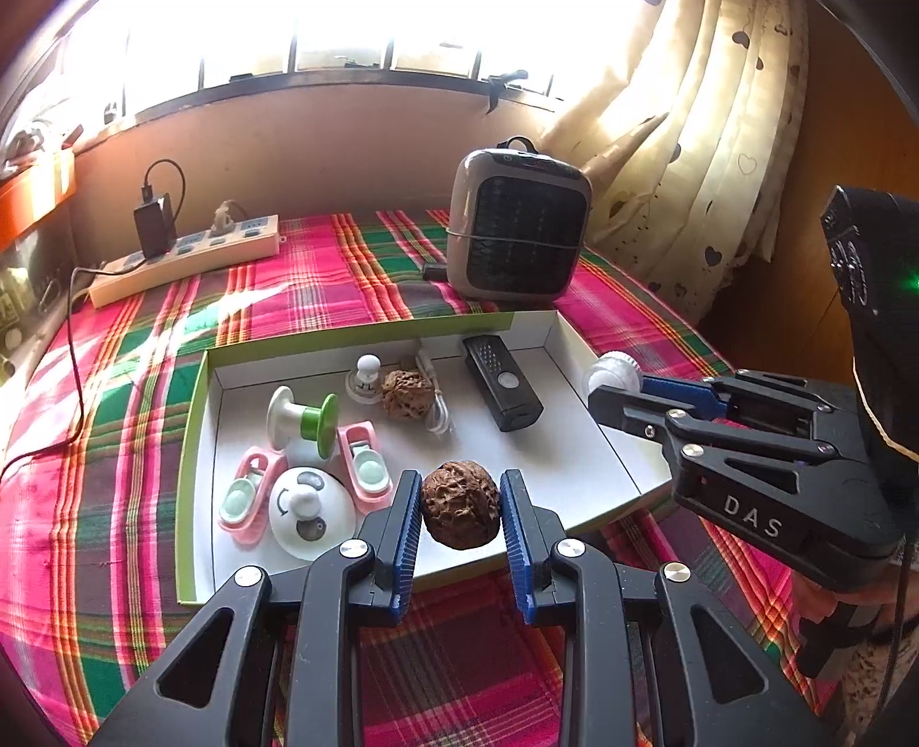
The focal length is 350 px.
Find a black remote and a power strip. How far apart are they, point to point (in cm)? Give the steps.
Black remote: pixel (512, 400), depth ≈ 19.7 cm
Power strip: pixel (253, 239), depth ≈ 30.4 cm
Offset in the image plane ≈ 29.7 cm
Depth offset = 30.4 - 19.7 = 10.7 cm
Distance = √(offset in the image plane² + depth offset²) = √(29.7² + 10.7²) = 31.6 cm
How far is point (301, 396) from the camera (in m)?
0.201
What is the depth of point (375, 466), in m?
0.153
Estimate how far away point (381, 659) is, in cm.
11.4
